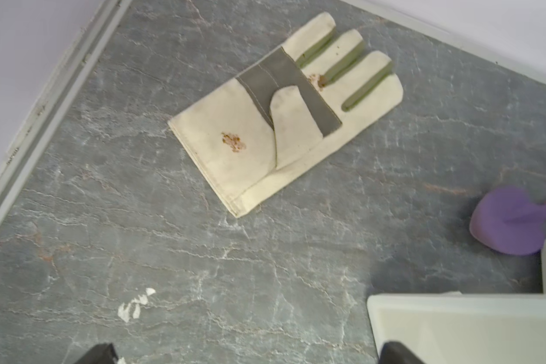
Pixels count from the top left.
**Suppose the robot spins its wrist half a turn around the camera's viewing axis. Would the pale glove at 271,127 then appear left or right of the purple utensil at 506,223?**
right

**Moving the pale glove at 271,127 only sideways to close the gap with the purple utensil at 506,223, does it go left or right?**
right

